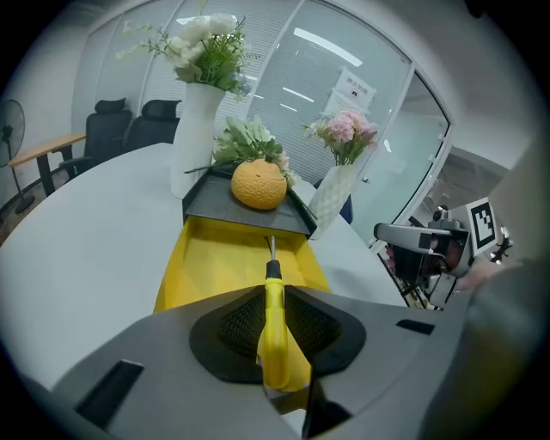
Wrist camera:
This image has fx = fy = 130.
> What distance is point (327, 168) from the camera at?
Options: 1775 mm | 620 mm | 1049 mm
1049 mm
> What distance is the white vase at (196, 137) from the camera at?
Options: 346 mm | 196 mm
196 mm
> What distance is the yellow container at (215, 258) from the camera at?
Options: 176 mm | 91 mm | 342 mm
176 mm
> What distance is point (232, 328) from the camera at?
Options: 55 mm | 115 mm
55 mm
